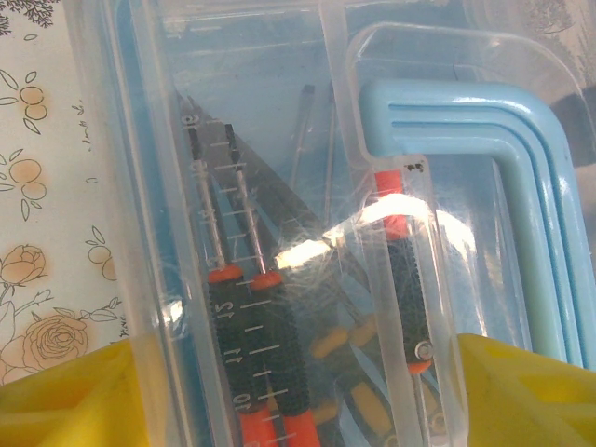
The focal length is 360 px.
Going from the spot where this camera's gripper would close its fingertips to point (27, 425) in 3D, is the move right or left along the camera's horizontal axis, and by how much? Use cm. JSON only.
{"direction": "left", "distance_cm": 4.6}

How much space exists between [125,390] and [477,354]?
7.6 centimetres

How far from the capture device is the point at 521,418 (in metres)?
0.064

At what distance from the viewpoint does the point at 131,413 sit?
0.077 m

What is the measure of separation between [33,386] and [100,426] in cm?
1.7

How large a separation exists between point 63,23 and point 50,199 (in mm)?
89

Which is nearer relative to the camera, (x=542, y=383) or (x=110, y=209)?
(x=542, y=383)

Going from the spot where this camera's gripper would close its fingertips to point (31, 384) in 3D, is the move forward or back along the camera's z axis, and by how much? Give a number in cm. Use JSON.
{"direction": "back", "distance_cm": 2.3}

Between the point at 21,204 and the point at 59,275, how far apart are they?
0.037 meters

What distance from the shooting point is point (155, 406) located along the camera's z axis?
0.286ft

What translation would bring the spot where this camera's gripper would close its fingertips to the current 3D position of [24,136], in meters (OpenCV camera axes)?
(-0.134, -0.076, 0.078)

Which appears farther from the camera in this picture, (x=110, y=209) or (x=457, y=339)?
(x=110, y=209)

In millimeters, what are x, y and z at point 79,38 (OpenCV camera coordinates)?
(-112, -93, 181)

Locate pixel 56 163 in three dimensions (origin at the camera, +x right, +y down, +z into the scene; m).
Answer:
(-0.120, -0.030, 0.176)

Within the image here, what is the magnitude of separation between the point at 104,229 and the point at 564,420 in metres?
0.191

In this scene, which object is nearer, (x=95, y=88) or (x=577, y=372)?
(x=577, y=372)

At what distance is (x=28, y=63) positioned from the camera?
0.174 meters

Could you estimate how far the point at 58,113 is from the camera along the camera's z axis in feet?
0.582

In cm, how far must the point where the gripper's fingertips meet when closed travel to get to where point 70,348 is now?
14.2

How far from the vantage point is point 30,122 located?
17.3 centimetres

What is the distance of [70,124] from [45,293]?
3.30 inches

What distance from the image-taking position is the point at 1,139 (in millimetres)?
169

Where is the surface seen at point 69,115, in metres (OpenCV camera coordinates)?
(-0.116, -0.054, 0.179)

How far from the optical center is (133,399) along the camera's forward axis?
7.8 centimetres

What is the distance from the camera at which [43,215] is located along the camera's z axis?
173mm
